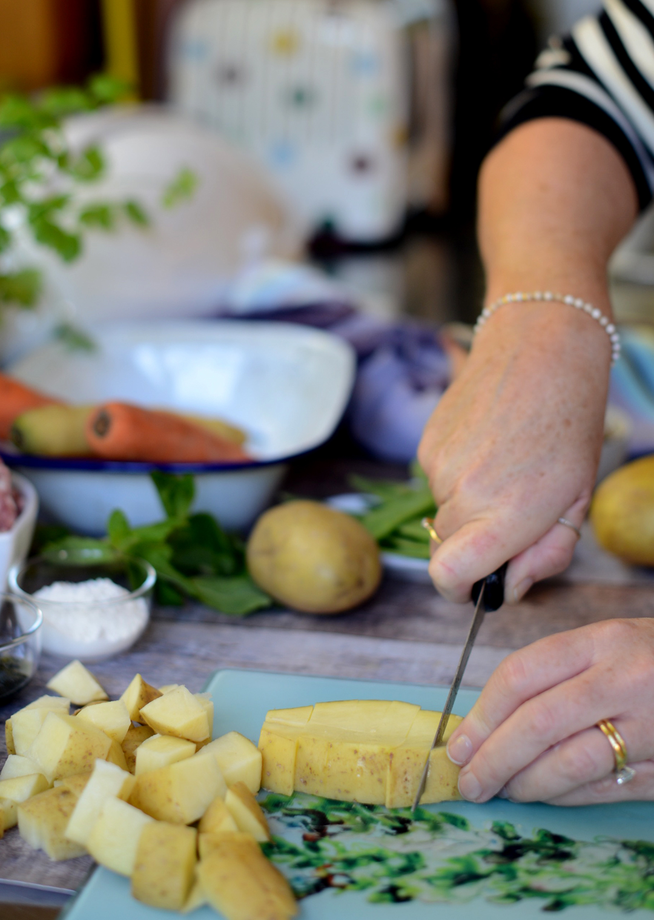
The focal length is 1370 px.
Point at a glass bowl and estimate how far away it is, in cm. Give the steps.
Pixel: (89, 604)
Edge pixels: (10, 583), (148, 615)
Size in pixels = √((148 − 10)² + (615 − 583)²) = 142 px
Physical size ≈ 7.6 cm
Distance from the camera = focal length × physical size / size in pixels = 1370 × 7.6 / 142 = 73.3 cm
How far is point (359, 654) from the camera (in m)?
0.747
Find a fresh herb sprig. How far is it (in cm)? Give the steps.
Pixel: (177, 551)
Edge pixels: (58, 538), (271, 601)
Size in pixels = √((271 − 58)² + (601 − 538)²) = 222 px
Physical size ≈ 12.9 cm
Distance from the camera = focal length × physical size / size in pixels = 1370 × 12.9 / 222 = 79.6 cm
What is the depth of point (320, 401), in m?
0.963
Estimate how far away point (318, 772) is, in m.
0.625
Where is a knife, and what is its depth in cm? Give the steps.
Pixel: (483, 606)
Edge pixels: (411, 808), (505, 562)
Size in pixels = √((505 − 411)² + (808 − 562)²) = 263 px
Physical size ≈ 13.3 cm
Distance from the camera = focal length × physical size / size in pixels = 1370 × 13.3 / 263 = 69.3 cm
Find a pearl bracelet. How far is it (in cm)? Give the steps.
Pixel: (559, 300)
Edge pixels: (484, 307), (614, 326)
Size in pixels = √((614 − 484)² + (326 − 307)²) = 131 px
Physical size ≈ 7.1 cm
Distance from the camera = focal length × physical size / size in pixels = 1370 × 7.1 / 131 = 74.3 cm
